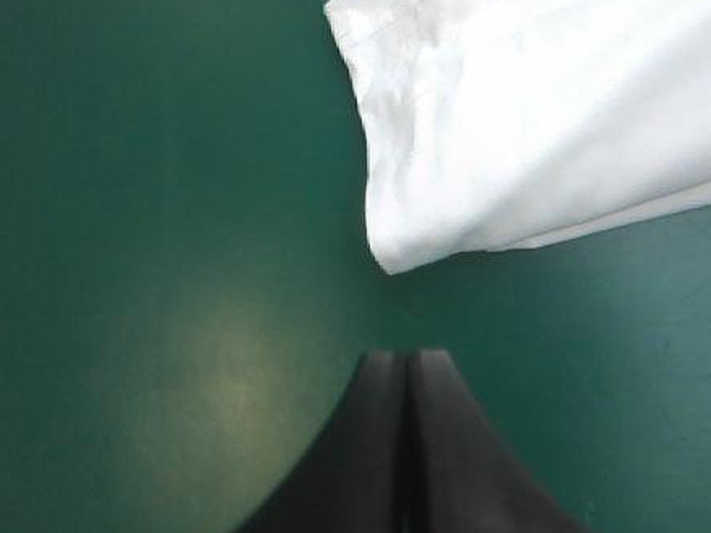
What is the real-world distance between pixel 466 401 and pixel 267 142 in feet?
0.849

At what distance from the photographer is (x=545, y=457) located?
12.41 inches

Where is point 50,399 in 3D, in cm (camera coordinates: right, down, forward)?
(-13.2, 5.7, 36.7)

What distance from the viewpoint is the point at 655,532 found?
0.306 m

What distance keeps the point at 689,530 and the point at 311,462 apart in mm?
262

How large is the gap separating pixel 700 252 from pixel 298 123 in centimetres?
17.2

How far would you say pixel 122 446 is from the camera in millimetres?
358

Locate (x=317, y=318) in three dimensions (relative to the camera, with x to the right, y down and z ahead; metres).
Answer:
(-0.016, 0.022, 0.338)

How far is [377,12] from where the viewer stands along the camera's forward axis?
0.311m

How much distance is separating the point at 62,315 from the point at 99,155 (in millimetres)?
72

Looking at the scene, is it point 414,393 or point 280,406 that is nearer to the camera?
point 414,393

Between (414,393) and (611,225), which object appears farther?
(611,225)

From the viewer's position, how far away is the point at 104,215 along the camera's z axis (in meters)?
0.362

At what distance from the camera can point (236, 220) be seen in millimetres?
347

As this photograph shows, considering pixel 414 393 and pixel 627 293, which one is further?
pixel 627 293

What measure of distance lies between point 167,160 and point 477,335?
0.155m

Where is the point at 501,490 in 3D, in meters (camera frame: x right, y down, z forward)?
(0.015, 0.022, 0.081)

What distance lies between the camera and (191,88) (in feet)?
1.159

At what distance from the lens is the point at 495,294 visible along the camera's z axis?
0.320 m

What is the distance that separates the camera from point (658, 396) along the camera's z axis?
1.001 feet
